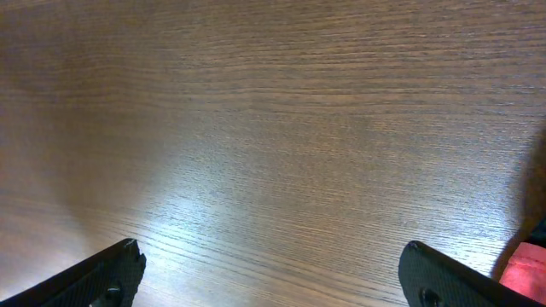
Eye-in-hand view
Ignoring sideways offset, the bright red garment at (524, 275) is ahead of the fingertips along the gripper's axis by 2.2 in.
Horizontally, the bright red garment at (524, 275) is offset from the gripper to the right.
